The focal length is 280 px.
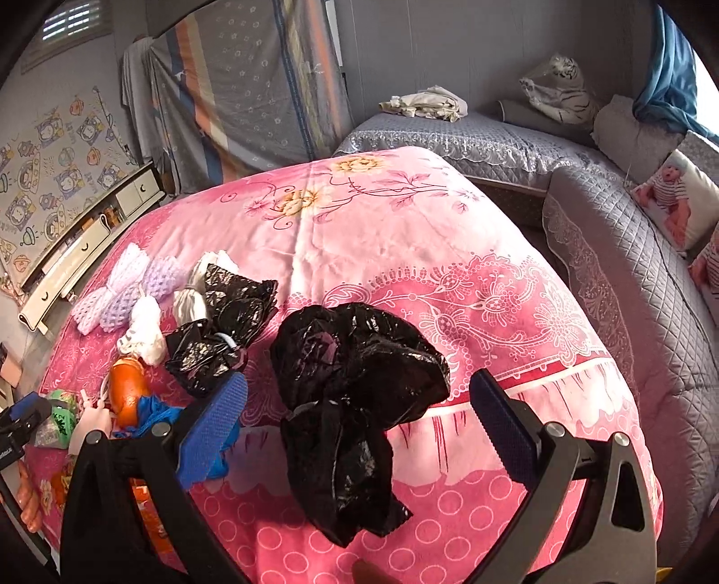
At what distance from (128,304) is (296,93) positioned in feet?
5.494

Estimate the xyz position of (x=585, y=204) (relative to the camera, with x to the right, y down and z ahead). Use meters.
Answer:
(0.727, -0.283, 0.630)

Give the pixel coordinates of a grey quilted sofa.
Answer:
(629,270)

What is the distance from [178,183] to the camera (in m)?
2.043

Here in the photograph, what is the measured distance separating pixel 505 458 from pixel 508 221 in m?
0.310

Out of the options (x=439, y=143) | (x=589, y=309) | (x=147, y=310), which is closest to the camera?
(x=147, y=310)

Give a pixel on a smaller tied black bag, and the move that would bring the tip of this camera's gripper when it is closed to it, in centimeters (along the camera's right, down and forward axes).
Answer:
(220, 333), offset (-10.7, -0.5, 6.1)

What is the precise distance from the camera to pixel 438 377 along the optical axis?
0.394 ft

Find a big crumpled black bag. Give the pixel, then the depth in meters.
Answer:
(355, 395), 0.127 meters

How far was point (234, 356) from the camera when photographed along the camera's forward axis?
0.170 m

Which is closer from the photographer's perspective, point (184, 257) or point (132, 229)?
point (184, 257)

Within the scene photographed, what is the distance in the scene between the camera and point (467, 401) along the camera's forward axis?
0.158 metres

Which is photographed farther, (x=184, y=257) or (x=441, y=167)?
(x=441, y=167)

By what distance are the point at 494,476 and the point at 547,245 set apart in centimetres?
123.6

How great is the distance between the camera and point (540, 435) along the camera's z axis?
0.061m

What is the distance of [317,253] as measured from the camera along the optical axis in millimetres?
284

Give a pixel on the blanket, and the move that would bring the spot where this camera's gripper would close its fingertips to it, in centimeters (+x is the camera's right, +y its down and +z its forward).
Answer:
[405,225], offset (4.9, -11.0, 16.8)

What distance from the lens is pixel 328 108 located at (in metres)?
1.419

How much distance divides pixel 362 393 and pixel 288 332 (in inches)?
2.55

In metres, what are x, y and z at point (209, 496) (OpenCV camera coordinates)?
(-0.097, 0.132, 0.121)

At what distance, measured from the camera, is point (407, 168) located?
41.5 centimetres
